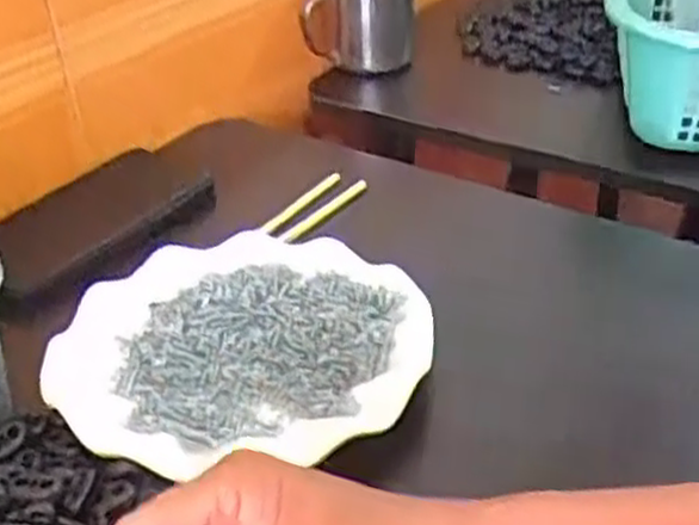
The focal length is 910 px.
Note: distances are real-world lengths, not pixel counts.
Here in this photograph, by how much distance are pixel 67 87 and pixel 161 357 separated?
0.24m

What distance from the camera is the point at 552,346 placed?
52.9 cm

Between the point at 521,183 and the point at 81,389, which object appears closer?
the point at 81,389

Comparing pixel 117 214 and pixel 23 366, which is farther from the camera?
pixel 117 214

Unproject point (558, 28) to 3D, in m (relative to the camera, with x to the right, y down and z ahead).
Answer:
(0.199, -0.222, 0.867)

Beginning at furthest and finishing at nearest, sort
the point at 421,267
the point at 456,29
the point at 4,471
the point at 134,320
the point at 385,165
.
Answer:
the point at 456,29 → the point at 385,165 → the point at 421,267 → the point at 134,320 → the point at 4,471

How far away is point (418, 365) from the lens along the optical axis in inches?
17.73

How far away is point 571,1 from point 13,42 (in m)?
0.55

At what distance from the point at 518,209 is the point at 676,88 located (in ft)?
0.50

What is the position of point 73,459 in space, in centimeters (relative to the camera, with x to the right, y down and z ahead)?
(-12.7, 9.1, 42.9)

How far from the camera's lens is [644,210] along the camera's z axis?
0.64 meters

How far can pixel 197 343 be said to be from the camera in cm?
47.8

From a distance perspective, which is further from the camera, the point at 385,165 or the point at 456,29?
the point at 456,29

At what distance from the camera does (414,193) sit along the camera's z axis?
640 millimetres

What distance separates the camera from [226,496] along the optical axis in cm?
29.4

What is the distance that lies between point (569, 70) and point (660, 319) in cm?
33.1

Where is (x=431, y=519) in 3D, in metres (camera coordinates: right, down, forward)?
(0.026, 0.084, 0.291)

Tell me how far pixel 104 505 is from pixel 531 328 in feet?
0.87

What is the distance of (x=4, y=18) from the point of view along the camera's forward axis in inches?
24.67

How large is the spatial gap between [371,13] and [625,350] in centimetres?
38.8

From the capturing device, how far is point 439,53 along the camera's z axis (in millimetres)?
849

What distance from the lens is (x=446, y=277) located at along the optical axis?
0.58 m

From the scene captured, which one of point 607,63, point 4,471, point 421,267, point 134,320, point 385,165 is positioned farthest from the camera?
point 607,63
